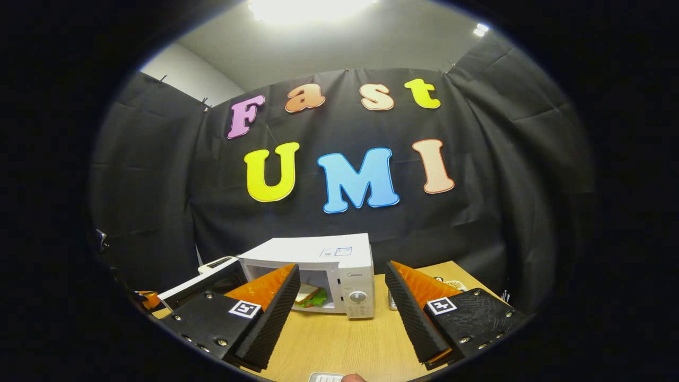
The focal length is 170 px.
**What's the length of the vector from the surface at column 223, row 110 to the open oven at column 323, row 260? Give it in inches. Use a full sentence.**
The segment joining the surface at column 223, row 110 and the open oven at column 323, row 260 has a length of 48.5 inches.

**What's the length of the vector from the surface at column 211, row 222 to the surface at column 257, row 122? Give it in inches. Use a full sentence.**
The segment joining the surface at column 211, row 222 and the surface at column 257, row 122 has a length of 27.9 inches.

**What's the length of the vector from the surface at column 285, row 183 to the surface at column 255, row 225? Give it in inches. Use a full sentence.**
The segment joining the surface at column 285, row 183 and the surface at column 255, row 225 has a length of 11.2 inches.

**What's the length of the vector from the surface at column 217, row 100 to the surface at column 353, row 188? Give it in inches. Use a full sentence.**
The segment joining the surface at column 217, row 100 and the surface at column 353, row 188 has a length of 93.0 inches.

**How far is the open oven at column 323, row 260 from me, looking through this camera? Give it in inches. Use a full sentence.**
The camera sees the open oven at column 323, row 260 at a depth of 15.5 inches.

